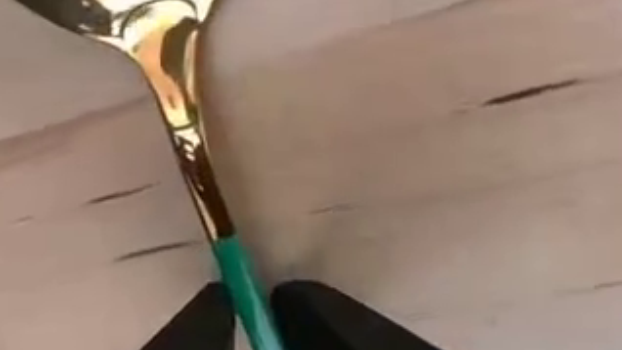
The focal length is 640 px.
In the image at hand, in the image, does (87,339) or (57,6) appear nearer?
(57,6)

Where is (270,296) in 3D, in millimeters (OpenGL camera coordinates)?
(-6, -19, -97)

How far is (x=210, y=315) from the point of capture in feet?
0.279

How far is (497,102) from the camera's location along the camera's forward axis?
83 mm

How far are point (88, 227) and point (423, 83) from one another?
0.178ft

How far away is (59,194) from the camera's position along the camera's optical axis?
0.310 ft

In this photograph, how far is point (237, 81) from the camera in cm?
8.5

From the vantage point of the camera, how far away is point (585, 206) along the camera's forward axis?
0.087 meters

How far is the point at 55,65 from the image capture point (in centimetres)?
8.7

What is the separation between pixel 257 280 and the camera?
0.312 ft

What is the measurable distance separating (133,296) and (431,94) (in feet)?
0.182

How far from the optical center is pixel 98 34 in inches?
3.11

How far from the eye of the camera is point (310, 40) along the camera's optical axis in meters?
0.083

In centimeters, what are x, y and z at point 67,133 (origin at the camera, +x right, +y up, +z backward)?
(-3.6, 0.6, -9.1)

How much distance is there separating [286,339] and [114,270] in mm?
30

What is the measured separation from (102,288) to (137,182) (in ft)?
0.068

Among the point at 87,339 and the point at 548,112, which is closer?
the point at 548,112

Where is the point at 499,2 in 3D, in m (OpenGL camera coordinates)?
(0.022, 0.020, -0.079)

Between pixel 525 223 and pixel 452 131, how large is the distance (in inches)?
0.63

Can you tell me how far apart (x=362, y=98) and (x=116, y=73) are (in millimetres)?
34
